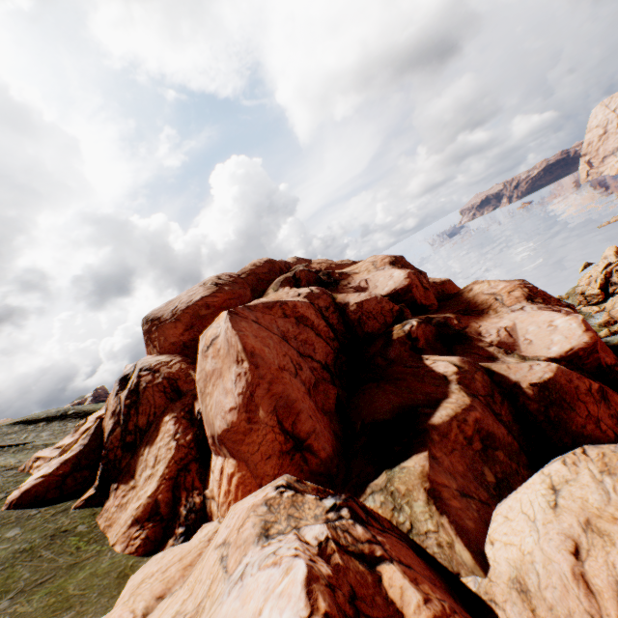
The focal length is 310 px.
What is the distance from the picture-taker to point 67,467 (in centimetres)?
3011

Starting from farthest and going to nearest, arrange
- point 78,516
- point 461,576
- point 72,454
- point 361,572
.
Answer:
point 72,454
point 78,516
point 461,576
point 361,572

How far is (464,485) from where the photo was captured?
13.6 m

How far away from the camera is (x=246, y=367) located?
18469 millimetres

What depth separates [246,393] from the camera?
18203 millimetres

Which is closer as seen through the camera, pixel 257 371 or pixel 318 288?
pixel 257 371

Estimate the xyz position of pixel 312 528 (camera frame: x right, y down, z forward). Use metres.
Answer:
(0.10, 6.59, 9.27)

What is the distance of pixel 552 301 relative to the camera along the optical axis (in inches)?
1176

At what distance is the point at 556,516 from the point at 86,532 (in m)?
30.1

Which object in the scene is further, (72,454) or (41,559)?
(72,454)

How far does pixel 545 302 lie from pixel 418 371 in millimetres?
16678

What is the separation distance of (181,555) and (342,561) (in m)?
13.8

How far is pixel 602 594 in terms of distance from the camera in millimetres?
7387

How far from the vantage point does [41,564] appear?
2050 cm

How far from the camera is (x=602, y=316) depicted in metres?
41.6

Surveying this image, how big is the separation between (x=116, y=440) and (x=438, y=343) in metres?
29.9

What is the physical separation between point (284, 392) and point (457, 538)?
10.7m

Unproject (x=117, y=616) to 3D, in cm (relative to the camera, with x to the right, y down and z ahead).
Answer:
(-838, 1344, 1351)

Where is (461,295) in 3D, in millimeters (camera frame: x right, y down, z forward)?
(17842, -1529, 36250)

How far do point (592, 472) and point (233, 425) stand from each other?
1609cm

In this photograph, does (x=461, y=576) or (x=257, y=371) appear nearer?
(x=461, y=576)

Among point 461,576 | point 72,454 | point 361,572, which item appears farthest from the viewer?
point 72,454

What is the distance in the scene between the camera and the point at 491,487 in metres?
14.9
